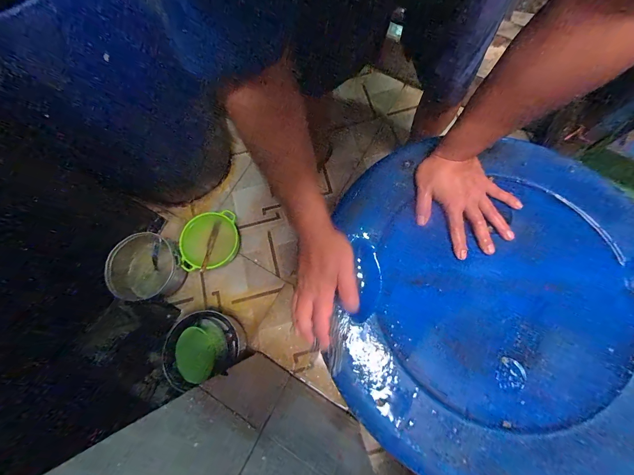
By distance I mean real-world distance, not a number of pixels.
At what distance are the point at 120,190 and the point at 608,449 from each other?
1157mm

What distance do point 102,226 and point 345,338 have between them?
83.7 cm

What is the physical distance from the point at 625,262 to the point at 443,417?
357 mm

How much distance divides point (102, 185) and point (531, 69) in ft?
3.14

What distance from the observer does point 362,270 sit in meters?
0.42

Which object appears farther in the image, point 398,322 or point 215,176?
point 215,176

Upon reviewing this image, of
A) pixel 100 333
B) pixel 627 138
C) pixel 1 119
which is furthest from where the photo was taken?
pixel 100 333

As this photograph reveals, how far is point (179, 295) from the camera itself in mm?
1023

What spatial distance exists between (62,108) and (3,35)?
0.15 metres

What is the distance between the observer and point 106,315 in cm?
91.4

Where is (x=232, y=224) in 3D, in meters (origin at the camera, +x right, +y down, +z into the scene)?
(-0.326, -0.048, 1.037)

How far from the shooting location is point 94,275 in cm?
84.8

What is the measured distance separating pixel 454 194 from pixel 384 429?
350 mm

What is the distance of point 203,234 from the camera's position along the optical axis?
1016 mm

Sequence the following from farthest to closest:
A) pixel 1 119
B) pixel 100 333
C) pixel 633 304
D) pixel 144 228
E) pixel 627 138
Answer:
pixel 144 228, pixel 100 333, pixel 627 138, pixel 1 119, pixel 633 304

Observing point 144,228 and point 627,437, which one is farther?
point 144,228

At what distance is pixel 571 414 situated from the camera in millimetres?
352

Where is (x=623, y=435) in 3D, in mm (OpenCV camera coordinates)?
(378, 245, 333)

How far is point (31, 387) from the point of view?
0.72m

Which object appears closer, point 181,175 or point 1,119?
point 1,119

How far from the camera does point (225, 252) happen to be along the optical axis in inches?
38.83

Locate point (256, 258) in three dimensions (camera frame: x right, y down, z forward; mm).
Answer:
(-237, 83, 1058)

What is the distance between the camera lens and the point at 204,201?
1.11 meters
